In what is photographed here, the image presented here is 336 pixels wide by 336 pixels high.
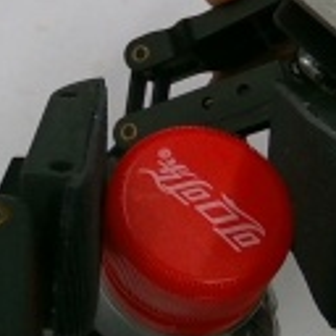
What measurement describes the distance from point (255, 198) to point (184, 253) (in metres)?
0.016

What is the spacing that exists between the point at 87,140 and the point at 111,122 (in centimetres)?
22.7

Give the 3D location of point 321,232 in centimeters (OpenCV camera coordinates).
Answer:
(2.4, 1.0, 9.1)

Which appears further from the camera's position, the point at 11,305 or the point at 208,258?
the point at 208,258

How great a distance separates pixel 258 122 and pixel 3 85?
201 millimetres

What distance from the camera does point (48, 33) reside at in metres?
0.339

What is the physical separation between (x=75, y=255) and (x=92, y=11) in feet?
0.973

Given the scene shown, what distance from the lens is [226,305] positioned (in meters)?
0.087

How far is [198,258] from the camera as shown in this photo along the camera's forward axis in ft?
0.286

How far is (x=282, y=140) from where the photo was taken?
0.105m

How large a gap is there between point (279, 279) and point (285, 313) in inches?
0.66

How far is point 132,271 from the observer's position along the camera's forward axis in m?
0.088

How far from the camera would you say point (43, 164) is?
8.2cm

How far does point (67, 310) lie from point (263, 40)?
112 millimetres

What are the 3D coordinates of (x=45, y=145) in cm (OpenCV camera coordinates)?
(-1.9, -0.4, 8.7)

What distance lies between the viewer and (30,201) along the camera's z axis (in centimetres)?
8.0

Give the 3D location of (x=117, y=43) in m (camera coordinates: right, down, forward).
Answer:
(-0.032, -0.077, 0.344)

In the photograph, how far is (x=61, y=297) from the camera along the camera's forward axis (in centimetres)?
8.2

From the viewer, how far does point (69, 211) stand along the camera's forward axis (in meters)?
0.079
